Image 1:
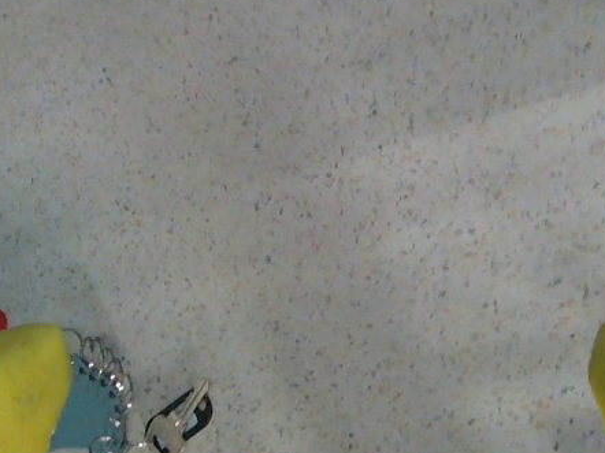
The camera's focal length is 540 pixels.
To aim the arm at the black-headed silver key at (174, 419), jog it 8.6cm to the left and 20.2cm down.
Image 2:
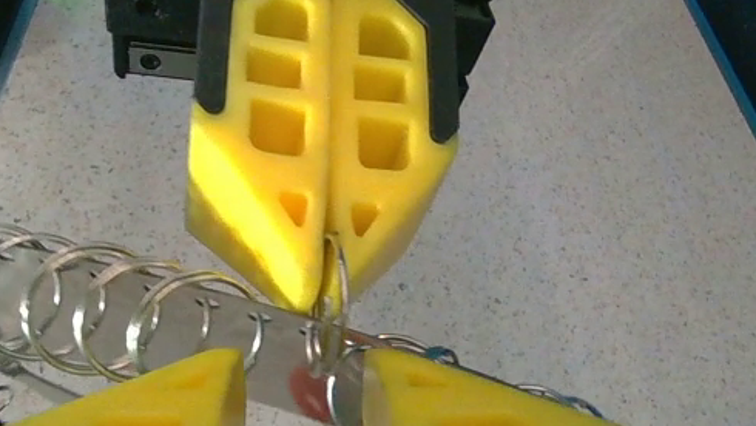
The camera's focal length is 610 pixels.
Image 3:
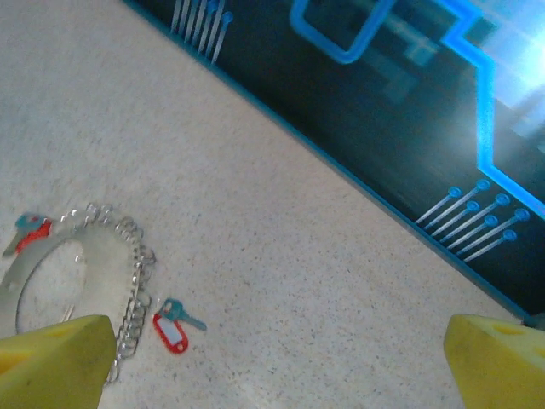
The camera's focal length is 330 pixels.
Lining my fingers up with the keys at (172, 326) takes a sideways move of 10.8cm to the left.
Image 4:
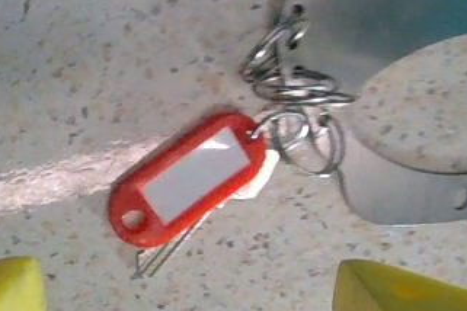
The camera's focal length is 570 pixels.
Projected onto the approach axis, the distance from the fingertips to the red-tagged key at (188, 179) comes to 5.9cm.
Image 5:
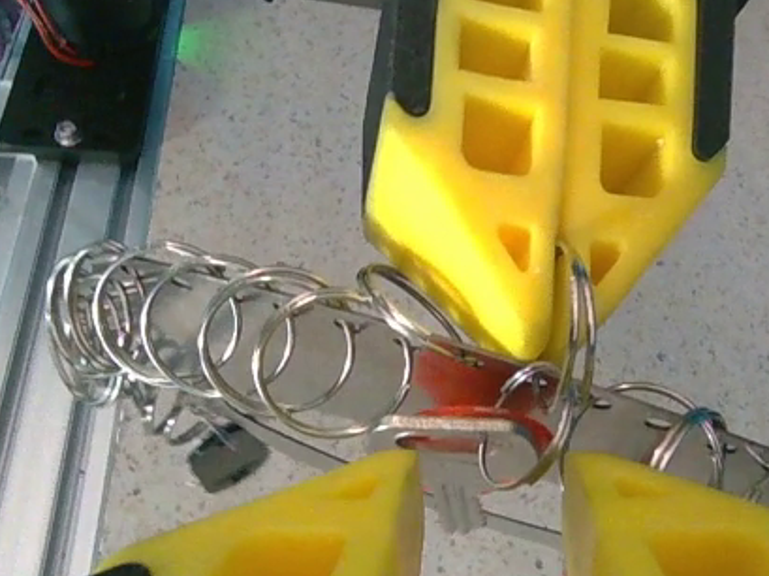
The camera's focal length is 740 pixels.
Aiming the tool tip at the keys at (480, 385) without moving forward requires 0.2cm to the left and 0.1cm up.
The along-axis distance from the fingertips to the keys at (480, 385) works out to 1.8cm.
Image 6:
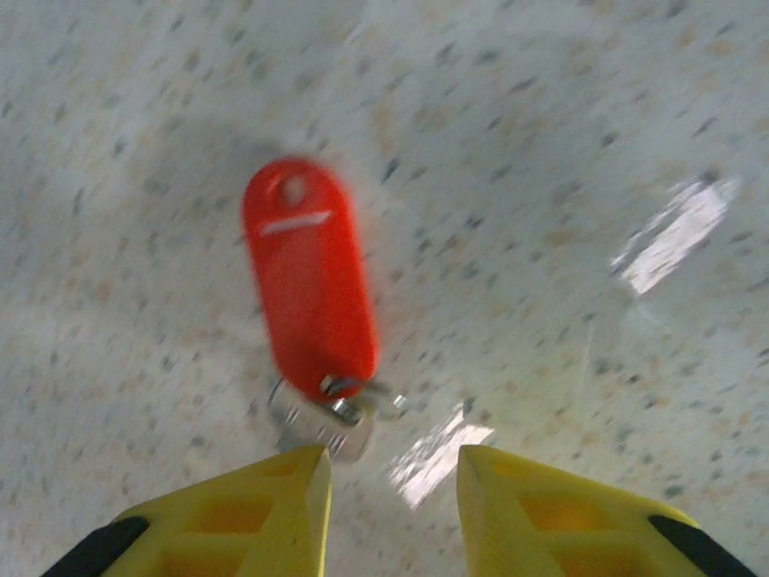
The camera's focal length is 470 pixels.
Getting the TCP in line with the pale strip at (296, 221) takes 1.9cm to the left and 4.5cm up.
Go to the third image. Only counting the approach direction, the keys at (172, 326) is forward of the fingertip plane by 18.7cm.
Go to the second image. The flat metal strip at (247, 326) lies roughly 1.7cm from the fingertips.
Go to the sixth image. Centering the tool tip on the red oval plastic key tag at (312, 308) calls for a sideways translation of 1.6cm to the left.
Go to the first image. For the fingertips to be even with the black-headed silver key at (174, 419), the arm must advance 13.7cm.
